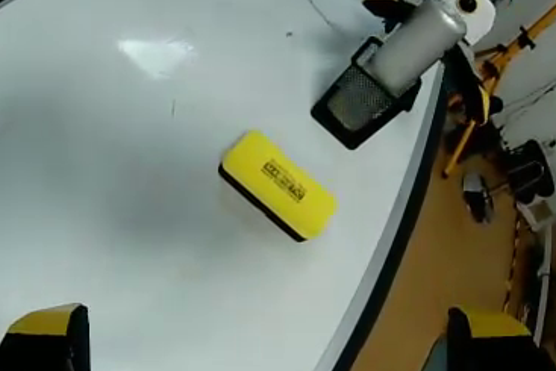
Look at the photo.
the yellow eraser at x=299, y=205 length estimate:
0.110 meters
